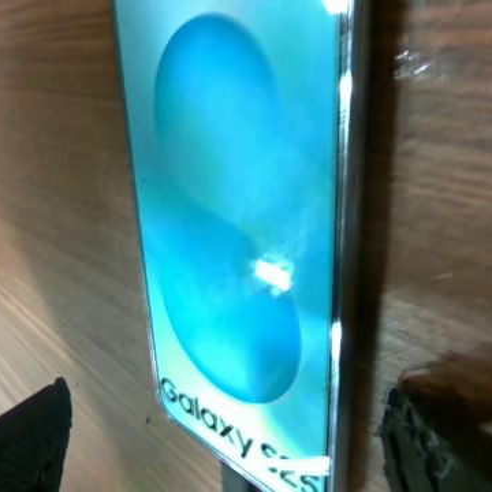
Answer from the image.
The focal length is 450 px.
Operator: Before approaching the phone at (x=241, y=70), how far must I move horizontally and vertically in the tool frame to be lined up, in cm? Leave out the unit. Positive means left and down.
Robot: [-0.2, -6.6]
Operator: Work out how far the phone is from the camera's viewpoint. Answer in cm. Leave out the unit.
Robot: 8.7
